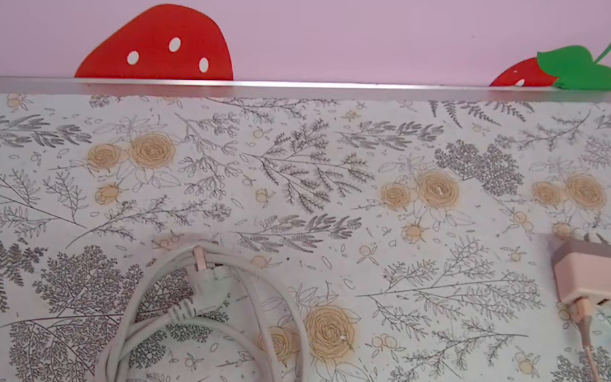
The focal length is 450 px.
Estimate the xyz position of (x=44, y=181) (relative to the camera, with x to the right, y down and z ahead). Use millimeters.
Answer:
(-220, -5, 391)

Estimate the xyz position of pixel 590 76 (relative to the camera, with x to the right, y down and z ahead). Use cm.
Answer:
(32.5, -11.6, 55.3)

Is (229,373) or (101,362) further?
(229,373)

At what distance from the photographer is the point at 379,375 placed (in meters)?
0.316

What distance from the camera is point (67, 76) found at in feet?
1.597

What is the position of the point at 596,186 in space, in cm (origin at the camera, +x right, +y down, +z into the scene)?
(28.2, 0.0, 45.0)

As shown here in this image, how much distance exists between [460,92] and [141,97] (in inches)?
12.84

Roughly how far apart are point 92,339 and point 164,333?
50mm

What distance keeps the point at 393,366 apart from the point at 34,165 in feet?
1.107

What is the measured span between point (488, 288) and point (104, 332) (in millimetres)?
303

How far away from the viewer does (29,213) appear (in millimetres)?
370

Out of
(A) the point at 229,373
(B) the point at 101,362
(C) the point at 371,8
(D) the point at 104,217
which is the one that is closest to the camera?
(B) the point at 101,362

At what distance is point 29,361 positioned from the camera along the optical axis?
0.983 feet

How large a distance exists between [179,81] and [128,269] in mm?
217

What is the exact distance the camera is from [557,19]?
1.637 ft

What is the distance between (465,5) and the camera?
47.9 centimetres

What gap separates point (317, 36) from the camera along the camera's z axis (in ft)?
1.594

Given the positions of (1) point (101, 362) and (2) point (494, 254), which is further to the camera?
(2) point (494, 254)

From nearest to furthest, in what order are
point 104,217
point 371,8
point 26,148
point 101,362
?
point 101,362
point 104,217
point 26,148
point 371,8

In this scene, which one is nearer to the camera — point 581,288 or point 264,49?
point 581,288

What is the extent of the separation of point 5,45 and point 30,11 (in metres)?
0.047

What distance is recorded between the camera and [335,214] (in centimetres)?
39.9

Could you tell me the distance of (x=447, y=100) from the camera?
499 millimetres
